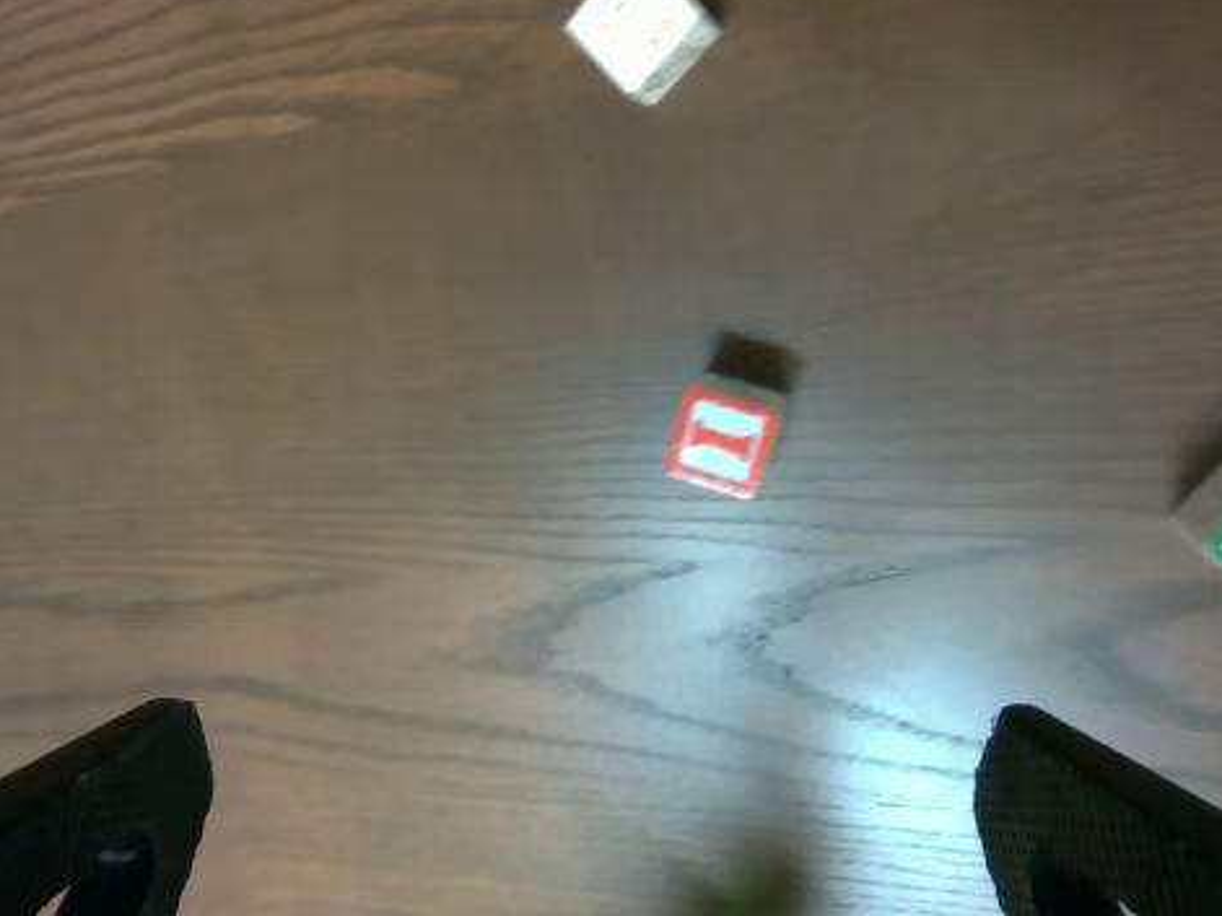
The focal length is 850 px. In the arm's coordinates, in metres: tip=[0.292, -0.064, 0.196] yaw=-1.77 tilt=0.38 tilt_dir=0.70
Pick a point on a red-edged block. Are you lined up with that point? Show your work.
Red-edged block: pixel (725, 437)
Spot straight below the gripper: (753, 441)
Gap right in the picture ≈ -0.008 m
Gap up in the picture ≈ 0.000 m
Picture right, in the arm's axes = (cos(yaw), sin(yaw)) = (cos(-1.77), sin(-1.77)) = (-0.198, -0.980)
Picture up, in the arm's axes = (-sin(yaw), cos(yaw)) = (0.980, -0.198)
Move = gap right × picture right + gap up × picture up = -0.008 × (-0.198, -0.980) + 0.000 × (0.980, -0.198) = (0.002, 0.008) m
Goal = tip + move = (0.292, -0.064) + (0.002, 0.008) = (0.294, -0.056) m
Length of the move = √(0.002² + 0.008²) = 0.008 m
Lined up (within 0.02 m)? 0.008 < 0.02, so yes
